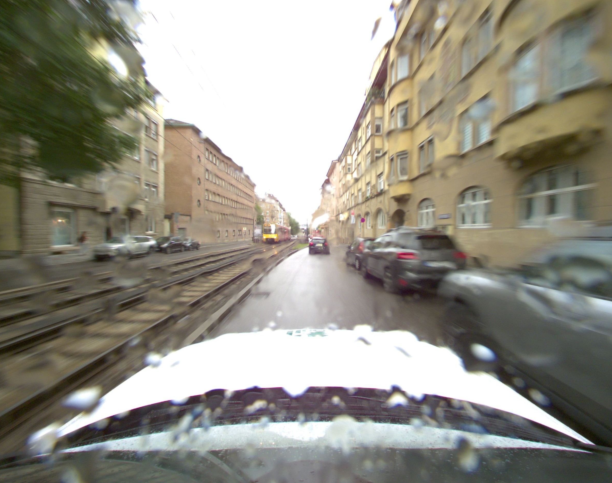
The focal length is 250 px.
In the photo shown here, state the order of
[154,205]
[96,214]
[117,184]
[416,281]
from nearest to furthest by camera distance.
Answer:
[416,281]
[96,214]
[117,184]
[154,205]

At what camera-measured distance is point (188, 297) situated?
6.73 m

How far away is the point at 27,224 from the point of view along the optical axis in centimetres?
1440

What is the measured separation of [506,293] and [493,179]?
8.66m

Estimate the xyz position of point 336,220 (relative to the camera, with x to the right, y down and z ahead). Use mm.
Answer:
(6638, -4488, 54551)

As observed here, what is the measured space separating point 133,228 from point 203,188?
16965 mm

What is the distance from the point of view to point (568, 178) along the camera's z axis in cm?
688

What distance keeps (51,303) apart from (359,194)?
3048 centimetres

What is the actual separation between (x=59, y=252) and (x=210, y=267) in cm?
1222

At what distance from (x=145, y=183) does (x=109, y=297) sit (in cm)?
2313

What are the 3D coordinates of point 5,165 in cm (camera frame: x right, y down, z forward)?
(-1161, -290, 945)

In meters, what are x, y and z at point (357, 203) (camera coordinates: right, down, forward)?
(6.74, -5.00, 32.76)

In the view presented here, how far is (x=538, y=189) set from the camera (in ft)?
24.4

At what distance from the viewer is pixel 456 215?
11.3 meters

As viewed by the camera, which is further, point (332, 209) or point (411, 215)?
point (332, 209)

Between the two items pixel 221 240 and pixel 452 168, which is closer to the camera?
pixel 452 168

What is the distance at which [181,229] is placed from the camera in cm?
3297

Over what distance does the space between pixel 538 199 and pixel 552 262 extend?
7156mm

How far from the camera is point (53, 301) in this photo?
20.7ft

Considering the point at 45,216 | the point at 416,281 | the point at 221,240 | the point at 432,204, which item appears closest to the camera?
the point at 416,281

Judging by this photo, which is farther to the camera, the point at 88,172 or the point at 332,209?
the point at 332,209

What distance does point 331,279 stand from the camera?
881 cm

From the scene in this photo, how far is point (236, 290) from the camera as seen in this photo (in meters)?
7.10
